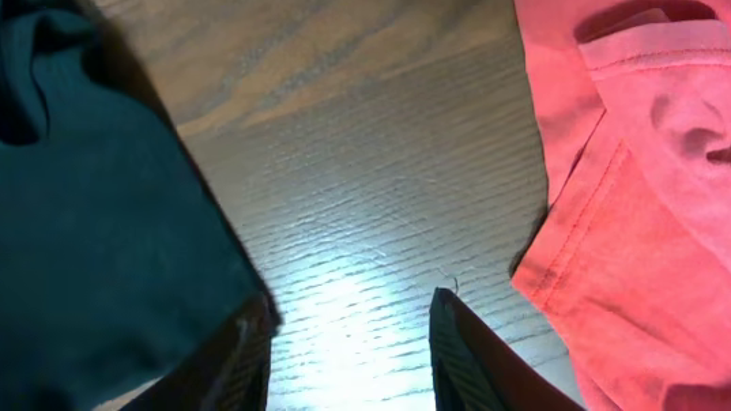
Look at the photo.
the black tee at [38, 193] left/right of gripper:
left
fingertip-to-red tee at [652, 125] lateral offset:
12 cm right
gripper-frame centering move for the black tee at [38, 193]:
18 cm left, 5 cm down
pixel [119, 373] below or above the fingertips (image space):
below
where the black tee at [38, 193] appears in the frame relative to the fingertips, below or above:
above
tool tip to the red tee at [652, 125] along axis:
10 cm
